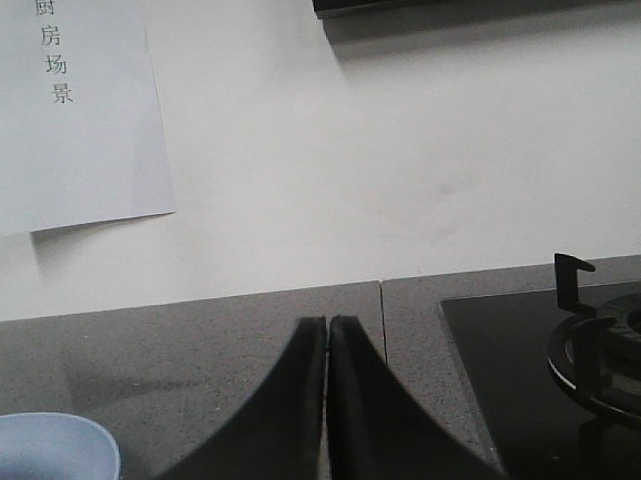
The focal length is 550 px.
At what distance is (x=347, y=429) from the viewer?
0.077 metres

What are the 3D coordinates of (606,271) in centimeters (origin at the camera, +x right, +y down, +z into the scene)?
(32.4, 3.5, 62.7)

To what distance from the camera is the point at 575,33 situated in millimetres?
604

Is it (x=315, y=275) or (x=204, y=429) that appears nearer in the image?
(x=204, y=429)

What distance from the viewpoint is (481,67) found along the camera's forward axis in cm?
61.7

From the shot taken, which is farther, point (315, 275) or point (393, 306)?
point (315, 275)

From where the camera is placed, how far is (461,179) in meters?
0.649

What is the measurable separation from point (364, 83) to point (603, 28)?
270 mm

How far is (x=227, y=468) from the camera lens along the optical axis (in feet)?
0.215

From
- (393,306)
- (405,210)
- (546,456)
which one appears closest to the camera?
(546,456)

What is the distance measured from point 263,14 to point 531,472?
0.520 meters

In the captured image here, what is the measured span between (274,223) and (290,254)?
0.143 feet

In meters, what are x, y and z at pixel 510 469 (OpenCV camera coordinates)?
(0.107, 0.129, 0.315)

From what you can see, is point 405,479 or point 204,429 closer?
point 405,479

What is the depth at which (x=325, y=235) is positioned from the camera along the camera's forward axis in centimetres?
67.6

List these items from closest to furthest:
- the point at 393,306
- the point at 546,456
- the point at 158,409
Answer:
the point at 546,456, the point at 158,409, the point at 393,306

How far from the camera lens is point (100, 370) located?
0.533m

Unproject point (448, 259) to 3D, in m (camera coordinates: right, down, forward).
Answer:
(0.157, 0.024, 0.675)

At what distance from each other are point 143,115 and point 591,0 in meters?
0.518

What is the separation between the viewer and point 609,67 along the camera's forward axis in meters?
0.611

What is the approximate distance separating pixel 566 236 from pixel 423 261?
6.83 inches

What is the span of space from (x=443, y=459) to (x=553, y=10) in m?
0.647

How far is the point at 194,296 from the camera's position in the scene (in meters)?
0.703
